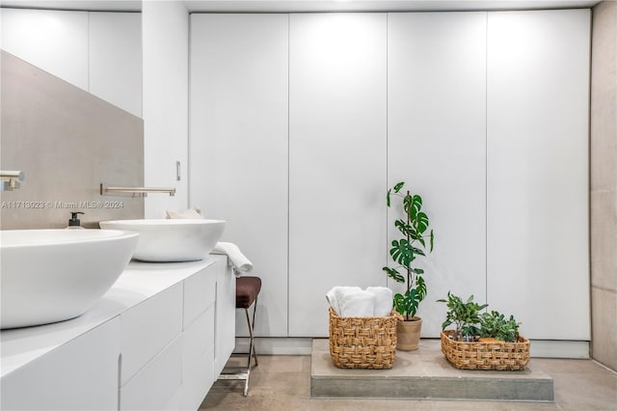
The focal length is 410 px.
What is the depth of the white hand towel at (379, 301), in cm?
224.0
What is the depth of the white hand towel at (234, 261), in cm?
195.2
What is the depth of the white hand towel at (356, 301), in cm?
218.8
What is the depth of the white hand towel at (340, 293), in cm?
226.8
